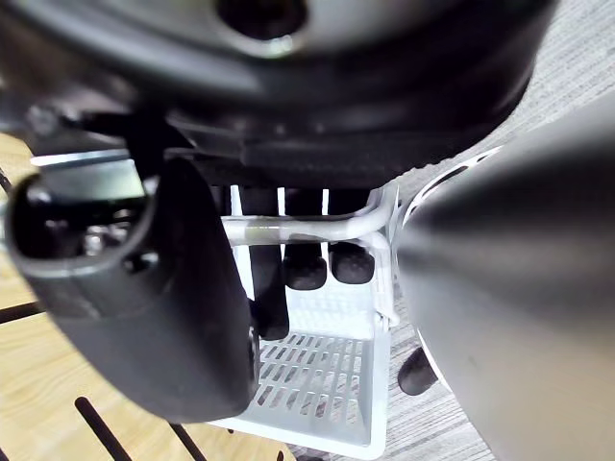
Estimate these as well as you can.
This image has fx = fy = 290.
Depth comparison of the surface at (376, 222) and the surface at (337, 312): the farther is the surface at (337, 312).
The range from the camera to the surface at (55, 352) is 34.6 cm.
The surface at (8, 398) lies at roughly 28.5 cm from the camera.
Looking through the camera, the surface at (465, 382) is about 6.6 cm away.
The surface at (121, 152) appears at a camera distance of 5.3 cm.
